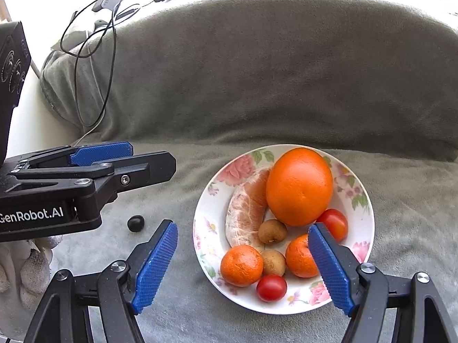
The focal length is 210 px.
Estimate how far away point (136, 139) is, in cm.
38.0
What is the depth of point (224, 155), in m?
0.28
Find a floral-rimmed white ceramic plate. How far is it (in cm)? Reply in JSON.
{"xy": [308, 294], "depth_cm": 15.6}
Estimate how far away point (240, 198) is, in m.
0.21
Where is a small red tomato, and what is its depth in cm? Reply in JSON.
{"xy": [271, 286], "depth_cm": 15.1}
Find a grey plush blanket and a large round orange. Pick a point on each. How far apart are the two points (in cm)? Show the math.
Grey plush blanket: pixel (223, 73), depth: about 24.0 cm
Large round orange: pixel (300, 183), depth: about 17.6 cm
Difference in the image plane: about 14.7 cm
Depth difference = 24.0 - 17.6 = 6.4 cm
Distance = sqrt(difference in the image plane^2 + depth difference^2) = sqrt(14.7^2 + 6.4^2) = 16.0 cm
